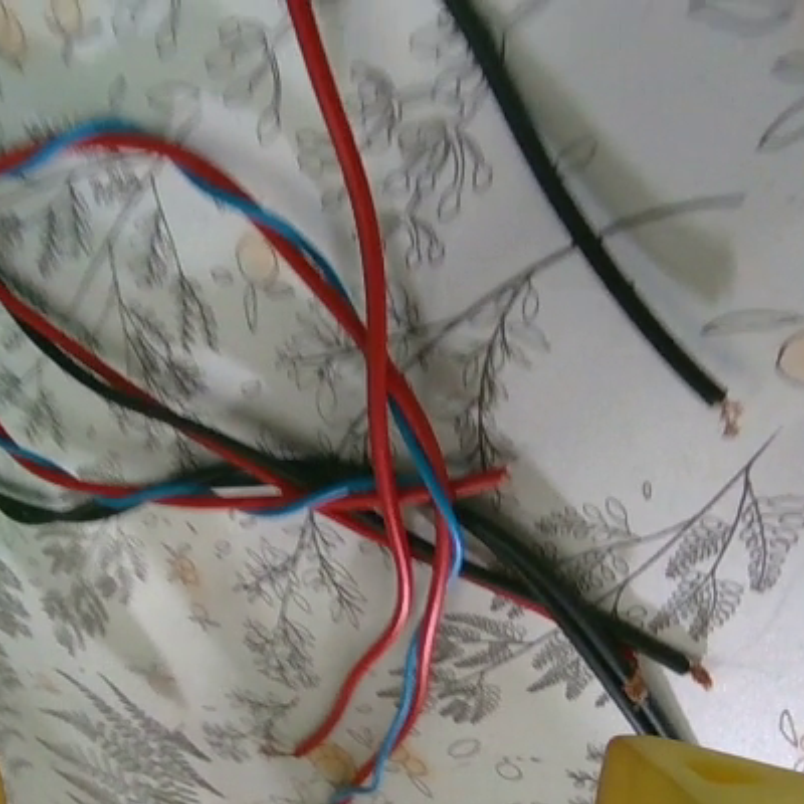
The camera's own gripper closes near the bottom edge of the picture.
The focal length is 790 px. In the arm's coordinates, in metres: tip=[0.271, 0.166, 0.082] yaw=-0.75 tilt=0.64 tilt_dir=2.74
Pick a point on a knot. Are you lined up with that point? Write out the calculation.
Knot: at (378, 479)
Spot straight below the gripper: (524, 485)
Gap right in the picture ≈ -0.020 m
Gap up in the picture ≈ 0.001 m
Picture right, in the arm's axes = (cos(yaw), sin(yaw)) = (cos(-0.75), sin(-0.75)) = (0.732, -0.682)
Picture up, in the arm's axes = (-sin(yaw), cos(yaw)) = (0.682, 0.732)
Move = gap right * picture right + gap up * picture up = -0.020 * (0.732, -0.682) + 0.001 * (0.682, 0.732) = (-0.014, 0.014) m
Target = tip + move = (0.271, 0.166) + (-0.014, 0.014) = (0.257, 0.180) m
Length of the move = sqrt((-0.014)^2 + 0.014^2) = 0.01980 m
Lined up (within 0.02 m)? 0.01980 < 0.02, so yes
